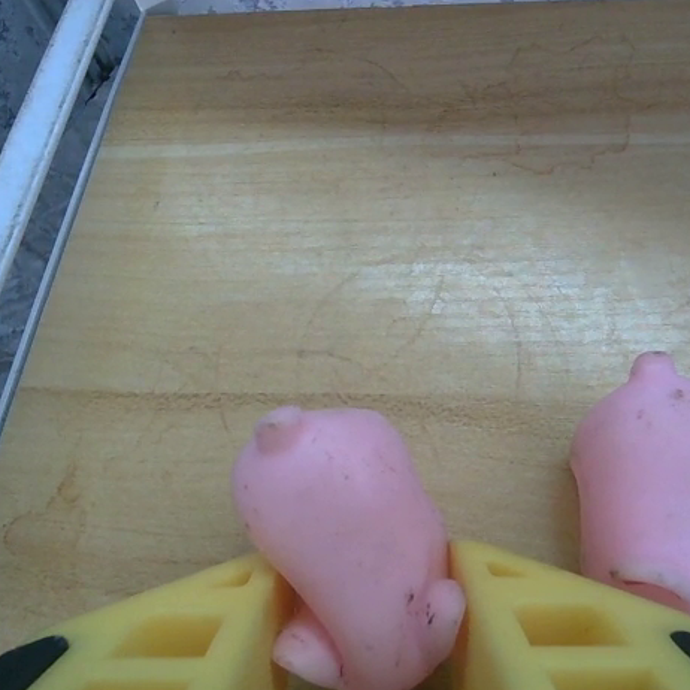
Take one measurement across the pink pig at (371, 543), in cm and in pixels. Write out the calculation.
Actual size ~ 2.5 cm
Edges: (276, 567), (444, 525)
Apparent size = sqrt((444 - 276)**2 + (567 - 525)**2) = 173 px
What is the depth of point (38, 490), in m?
0.120
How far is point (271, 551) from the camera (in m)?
0.077
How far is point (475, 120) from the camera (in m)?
0.151
